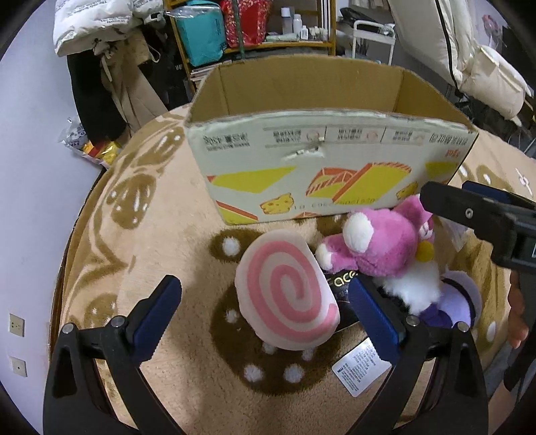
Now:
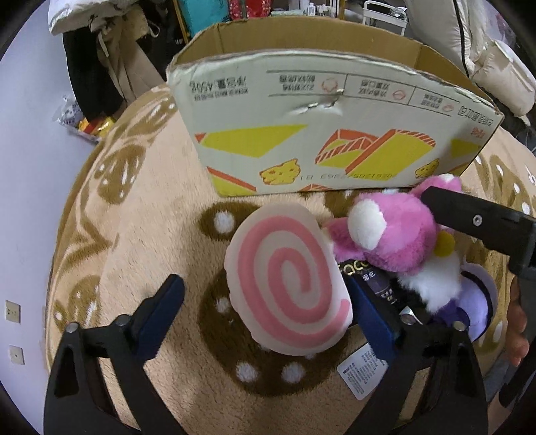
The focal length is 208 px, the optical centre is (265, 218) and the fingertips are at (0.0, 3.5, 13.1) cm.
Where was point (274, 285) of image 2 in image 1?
[276, 294]
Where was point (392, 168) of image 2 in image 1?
[373, 193]
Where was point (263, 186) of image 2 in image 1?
[263, 215]
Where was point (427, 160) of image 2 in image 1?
[405, 183]
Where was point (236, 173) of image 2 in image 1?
[240, 206]
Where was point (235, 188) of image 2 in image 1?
[240, 217]
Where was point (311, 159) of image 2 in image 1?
[302, 192]
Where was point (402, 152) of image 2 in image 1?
[381, 180]
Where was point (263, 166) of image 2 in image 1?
[262, 199]
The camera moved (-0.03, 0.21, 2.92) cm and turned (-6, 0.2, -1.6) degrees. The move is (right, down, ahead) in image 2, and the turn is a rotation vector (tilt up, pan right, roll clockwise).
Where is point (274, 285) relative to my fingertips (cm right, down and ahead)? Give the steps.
In image 1: (276, 294)
Lens distortion: too large to triangulate
Depth ≈ 8.7 cm
Right of the camera = (x - centre x) · depth / focal length = (274 - 265) · 8.7 / 208 = 0.4 cm
Down from the camera = (y - centre y) · depth / focal length = (285 - 218) · 8.7 / 208 = 2.8 cm
Offset = (right, down, depth) - fingertips = (0.4, 2.8, 8.7) - (0.0, 3.5, 13.1) = (0.4, -0.7, -4.4) cm
Would closing now pinch that exact spot? maybe
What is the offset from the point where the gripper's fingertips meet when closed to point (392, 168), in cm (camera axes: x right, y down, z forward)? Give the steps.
In image 1: (373, 193)
Lens distortion: too large to triangulate
Depth ≈ 13.3 cm
Right of the camera ≈ 9.7 cm
Down from the camera ≈ -3.9 cm
Offset = (right, down, depth) - fingertips = (9.7, -3.9, 13.3) - (0.0, 3.5, 13.1) = (9.7, -7.4, 0.2) cm
Would closing now pinch that exact spot? no
